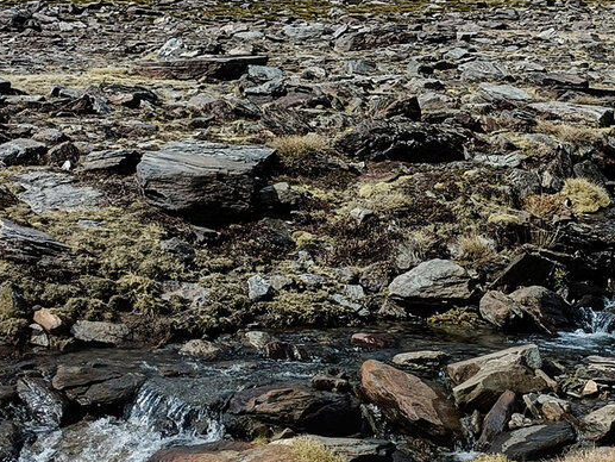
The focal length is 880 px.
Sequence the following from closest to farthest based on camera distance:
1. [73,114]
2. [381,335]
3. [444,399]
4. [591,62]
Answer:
[444,399], [381,335], [73,114], [591,62]

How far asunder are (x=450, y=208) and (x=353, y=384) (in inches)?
326

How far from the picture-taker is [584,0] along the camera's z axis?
52.1 m

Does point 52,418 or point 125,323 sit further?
point 125,323

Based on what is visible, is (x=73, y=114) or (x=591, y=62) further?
(x=591, y=62)

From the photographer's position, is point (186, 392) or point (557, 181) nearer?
point (186, 392)

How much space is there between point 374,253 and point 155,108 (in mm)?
11853

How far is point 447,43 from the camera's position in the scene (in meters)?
41.6

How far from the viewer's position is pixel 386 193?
2405 cm

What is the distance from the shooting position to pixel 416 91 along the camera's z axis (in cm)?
3259

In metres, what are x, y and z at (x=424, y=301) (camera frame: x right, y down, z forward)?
(2.52, 1.52, 19.07)

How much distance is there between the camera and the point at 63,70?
38478mm

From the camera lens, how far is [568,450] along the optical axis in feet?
41.6

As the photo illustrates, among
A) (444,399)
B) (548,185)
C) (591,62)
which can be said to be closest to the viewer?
(444,399)

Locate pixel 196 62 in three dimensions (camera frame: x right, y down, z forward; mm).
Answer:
(-3910, -6350, 36733)

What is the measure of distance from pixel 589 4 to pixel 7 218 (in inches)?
1544

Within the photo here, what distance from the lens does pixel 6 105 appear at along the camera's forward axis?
30625 millimetres

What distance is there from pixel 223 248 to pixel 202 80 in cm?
1560

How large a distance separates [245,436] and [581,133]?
16.2 metres

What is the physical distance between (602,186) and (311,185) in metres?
7.90

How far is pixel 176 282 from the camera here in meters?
19.9

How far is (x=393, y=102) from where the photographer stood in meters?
29.0

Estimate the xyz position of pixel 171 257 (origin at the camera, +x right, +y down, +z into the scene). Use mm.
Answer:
(-2822, 640, 20692)
